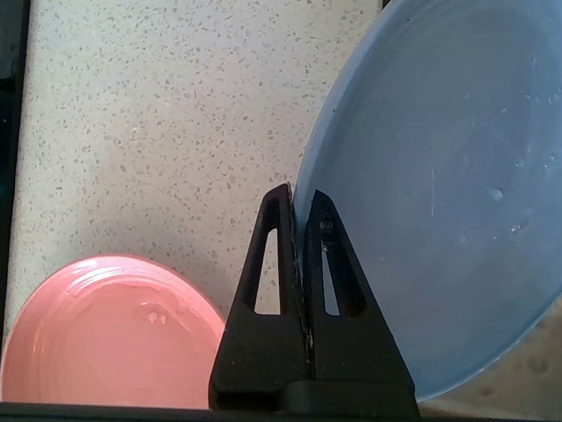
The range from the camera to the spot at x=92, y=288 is 11 in.
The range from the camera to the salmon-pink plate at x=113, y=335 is 11 in.
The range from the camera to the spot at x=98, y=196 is 12 in.
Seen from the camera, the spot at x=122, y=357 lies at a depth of 11 in.
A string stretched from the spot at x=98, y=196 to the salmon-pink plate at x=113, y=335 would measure 4 in.
